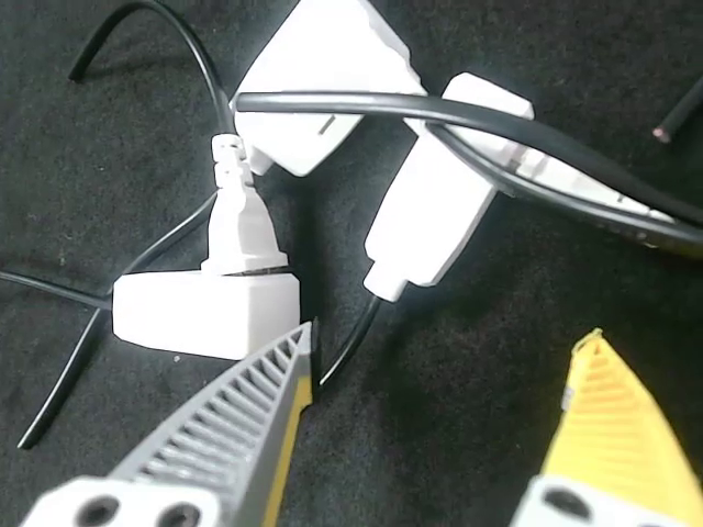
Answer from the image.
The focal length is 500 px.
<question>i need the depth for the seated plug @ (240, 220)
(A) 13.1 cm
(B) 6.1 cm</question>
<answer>(A) 13.1 cm</answer>
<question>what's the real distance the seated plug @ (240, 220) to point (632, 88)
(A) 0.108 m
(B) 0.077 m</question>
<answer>(A) 0.108 m</answer>
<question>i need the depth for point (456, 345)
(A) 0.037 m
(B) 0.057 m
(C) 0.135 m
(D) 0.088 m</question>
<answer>(C) 0.135 m</answer>
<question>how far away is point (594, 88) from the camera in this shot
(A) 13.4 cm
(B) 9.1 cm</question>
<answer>(A) 13.4 cm</answer>
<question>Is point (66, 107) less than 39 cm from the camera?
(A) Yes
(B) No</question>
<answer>(A) Yes</answer>
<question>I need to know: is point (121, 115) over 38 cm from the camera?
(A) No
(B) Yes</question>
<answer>(A) No</answer>
